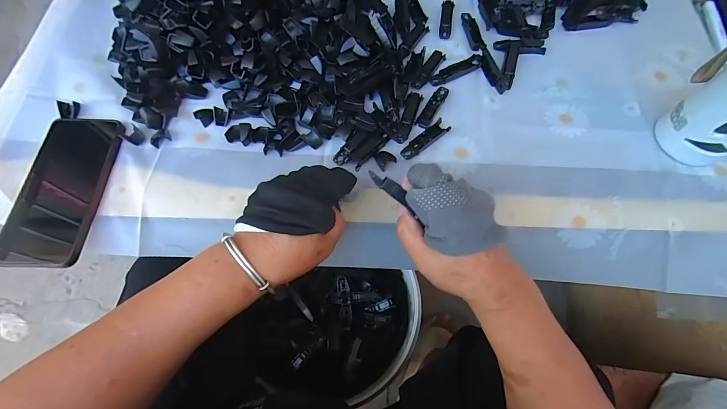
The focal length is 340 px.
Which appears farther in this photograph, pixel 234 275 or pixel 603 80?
pixel 603 80

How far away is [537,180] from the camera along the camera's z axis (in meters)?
0.367

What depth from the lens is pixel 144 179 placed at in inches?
14.49

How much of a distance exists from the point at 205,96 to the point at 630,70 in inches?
20.84

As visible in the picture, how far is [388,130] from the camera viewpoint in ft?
1.249

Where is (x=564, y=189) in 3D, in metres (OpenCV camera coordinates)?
(0.216, -0.016, 0.361)

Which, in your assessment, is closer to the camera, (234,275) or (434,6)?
(234,275)

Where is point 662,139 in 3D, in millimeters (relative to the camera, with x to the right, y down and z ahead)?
(334, -73, 373)

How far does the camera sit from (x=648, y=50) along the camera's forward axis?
0.435 m

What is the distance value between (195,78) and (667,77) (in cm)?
57.6

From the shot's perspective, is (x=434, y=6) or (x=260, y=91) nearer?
(x=260, y=91)

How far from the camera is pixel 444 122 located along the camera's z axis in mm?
390

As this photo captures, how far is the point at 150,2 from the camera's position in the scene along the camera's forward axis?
428mm

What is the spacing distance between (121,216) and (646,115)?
59.7 centimetres

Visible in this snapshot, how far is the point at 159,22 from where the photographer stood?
414mm

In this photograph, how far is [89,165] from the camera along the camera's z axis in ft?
1.396

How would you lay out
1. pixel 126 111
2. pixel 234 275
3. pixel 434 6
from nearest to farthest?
pixel 234 275
pixel 126 111
pixel 434 6

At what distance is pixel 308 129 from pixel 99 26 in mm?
325

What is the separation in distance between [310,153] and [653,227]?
0.367 meters

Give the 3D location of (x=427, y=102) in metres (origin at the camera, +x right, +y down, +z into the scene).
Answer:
(0.076, -0.119, 0.400)

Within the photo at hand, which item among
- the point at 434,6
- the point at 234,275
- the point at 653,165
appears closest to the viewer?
the point at 234,275

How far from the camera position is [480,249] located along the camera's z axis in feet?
0.852

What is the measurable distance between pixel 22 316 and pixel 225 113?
30.62 inches
